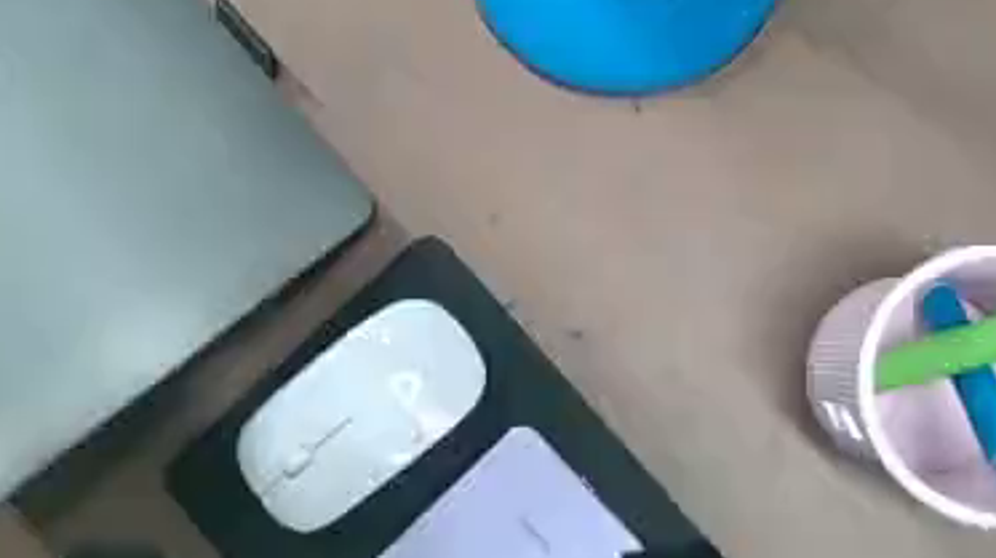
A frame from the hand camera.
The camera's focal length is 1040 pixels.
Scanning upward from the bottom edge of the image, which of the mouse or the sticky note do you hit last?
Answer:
The mouse.
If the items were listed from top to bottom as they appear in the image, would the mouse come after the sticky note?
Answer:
No.
